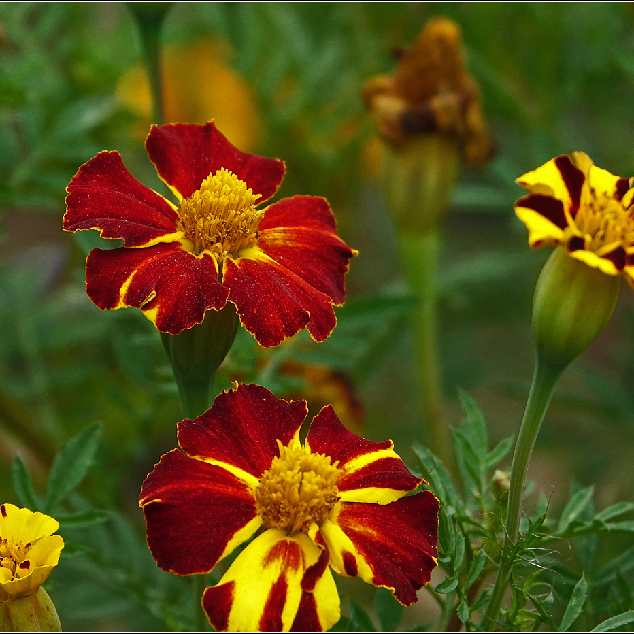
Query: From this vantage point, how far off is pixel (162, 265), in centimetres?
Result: 18.4 centimetres.
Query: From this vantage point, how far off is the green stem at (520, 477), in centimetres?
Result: 18.1 centimetres.
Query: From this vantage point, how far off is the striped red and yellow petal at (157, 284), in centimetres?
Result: 18.1 centimetres.
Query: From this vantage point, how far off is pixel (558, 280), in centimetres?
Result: 18.0 centimetres.
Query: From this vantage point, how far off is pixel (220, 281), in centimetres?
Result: 18.8 centimetres.
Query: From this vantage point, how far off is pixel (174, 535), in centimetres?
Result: 17.3 centimetres.
